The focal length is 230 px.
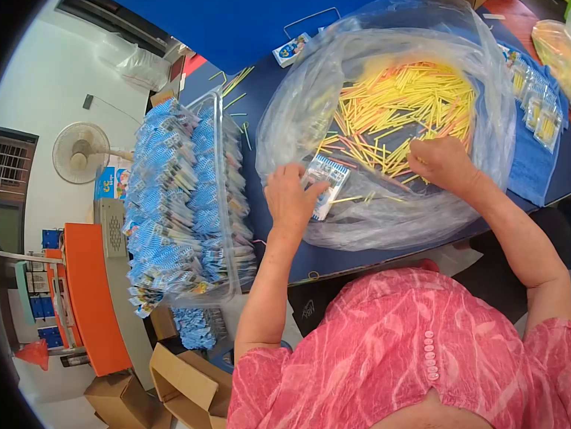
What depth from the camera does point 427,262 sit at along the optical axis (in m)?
0.807

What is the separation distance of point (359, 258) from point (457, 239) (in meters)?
0.183

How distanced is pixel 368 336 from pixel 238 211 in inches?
13.94

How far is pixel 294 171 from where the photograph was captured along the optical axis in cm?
37.9

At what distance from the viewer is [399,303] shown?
0.265 m

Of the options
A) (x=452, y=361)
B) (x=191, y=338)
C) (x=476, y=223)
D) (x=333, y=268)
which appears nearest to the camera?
(x=452, y=361)

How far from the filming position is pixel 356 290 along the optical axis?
0.369 meters

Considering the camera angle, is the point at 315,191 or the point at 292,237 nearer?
the point at 292,237

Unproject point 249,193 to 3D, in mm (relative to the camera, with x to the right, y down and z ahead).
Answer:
(-83, -48, 519)

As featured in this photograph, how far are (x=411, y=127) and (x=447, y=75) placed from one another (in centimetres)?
15.5

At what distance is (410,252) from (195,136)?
0.518 metres

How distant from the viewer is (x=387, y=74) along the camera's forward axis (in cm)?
37.0

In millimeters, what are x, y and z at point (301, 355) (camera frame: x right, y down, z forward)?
(13, 173, 244)

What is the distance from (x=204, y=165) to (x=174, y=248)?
187 mm

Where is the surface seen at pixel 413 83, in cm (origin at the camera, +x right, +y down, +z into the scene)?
(23.8, -26.1, 34.1)

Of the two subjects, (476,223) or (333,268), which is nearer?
(476,223)

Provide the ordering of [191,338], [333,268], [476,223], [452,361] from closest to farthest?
[452,361], [476,223], [333,268], [191,338]

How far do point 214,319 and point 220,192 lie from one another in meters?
1.104

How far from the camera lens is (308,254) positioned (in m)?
0.446

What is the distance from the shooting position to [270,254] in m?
0.354

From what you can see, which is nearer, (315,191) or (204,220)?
(315,191)

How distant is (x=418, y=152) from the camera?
0.287m

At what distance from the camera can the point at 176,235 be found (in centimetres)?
43.0
